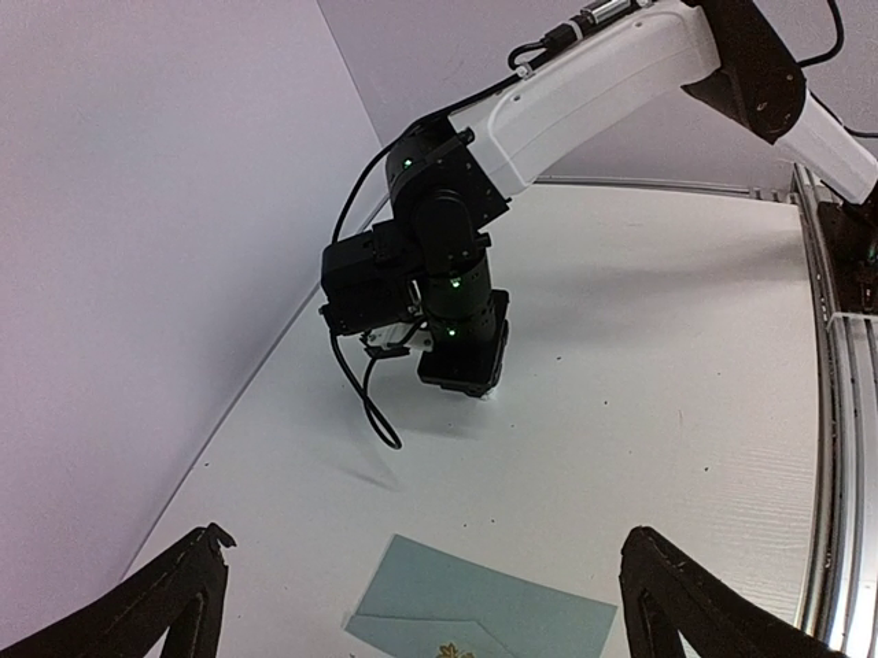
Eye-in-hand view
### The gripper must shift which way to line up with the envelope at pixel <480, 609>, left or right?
Right, judging by the image.

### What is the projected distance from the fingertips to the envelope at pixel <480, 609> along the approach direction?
Approx. 5.9 in.

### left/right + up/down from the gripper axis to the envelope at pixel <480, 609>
Move the gripper 1.8 in right and 11.3 in down.

